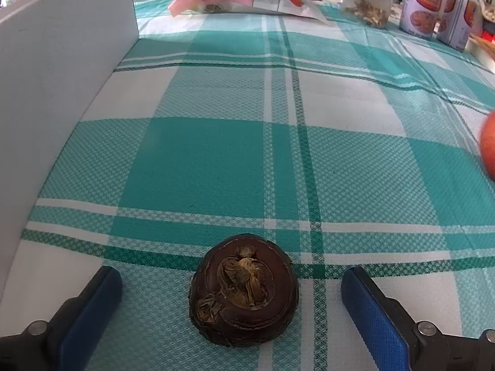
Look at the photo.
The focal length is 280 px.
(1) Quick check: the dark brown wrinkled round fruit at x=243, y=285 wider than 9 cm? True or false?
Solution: False
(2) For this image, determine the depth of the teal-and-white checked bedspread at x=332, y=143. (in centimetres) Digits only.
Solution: 15.6
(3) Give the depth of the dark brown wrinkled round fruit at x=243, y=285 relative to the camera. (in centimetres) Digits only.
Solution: 8.9
